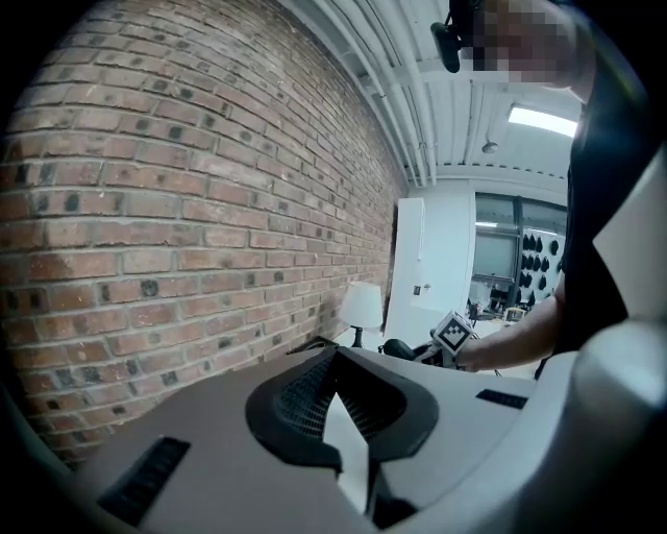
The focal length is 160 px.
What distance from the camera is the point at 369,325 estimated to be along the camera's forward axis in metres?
0.65

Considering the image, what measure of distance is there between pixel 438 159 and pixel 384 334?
2.91 meters

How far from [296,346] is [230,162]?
70.7 cm

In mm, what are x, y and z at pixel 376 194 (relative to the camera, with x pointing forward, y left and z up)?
(1213, -364, 603)

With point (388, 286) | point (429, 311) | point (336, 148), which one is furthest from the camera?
point (388, 286)

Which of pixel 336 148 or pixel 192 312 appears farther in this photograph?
pixel 336 148

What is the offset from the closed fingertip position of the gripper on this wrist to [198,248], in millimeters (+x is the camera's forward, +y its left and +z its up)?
(199, 331, 97)

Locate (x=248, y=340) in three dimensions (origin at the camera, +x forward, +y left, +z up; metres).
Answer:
(0.443, 0.270, -0.237)

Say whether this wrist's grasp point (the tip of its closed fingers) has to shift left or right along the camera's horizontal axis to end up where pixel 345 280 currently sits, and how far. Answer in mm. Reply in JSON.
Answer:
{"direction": "right", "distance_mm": 67}

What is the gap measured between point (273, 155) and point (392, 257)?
1675mm

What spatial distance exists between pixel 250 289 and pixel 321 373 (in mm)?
429

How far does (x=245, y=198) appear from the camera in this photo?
0.39 metres

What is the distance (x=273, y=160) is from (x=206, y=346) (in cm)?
59.6

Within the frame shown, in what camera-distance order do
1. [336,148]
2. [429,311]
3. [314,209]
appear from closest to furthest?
[314,209], [336,148], [429,311]

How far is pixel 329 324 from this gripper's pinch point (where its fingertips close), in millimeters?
776

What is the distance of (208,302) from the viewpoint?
0.34m

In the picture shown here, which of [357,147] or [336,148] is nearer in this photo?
[336,148]

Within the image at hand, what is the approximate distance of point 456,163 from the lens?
6.619 feet

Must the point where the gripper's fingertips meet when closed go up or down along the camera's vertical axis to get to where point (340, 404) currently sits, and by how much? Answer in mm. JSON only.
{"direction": "down", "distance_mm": 422}

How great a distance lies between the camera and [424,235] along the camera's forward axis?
2376 millimetres

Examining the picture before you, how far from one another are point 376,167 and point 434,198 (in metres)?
1.79

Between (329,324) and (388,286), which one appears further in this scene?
(388,286)

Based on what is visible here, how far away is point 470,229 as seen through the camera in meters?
2.03

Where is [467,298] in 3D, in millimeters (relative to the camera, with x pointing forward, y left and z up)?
(2055, -2167, -515)

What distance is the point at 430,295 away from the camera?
2.31 metres

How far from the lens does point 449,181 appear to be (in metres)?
2.16

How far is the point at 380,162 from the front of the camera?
1.25 metres
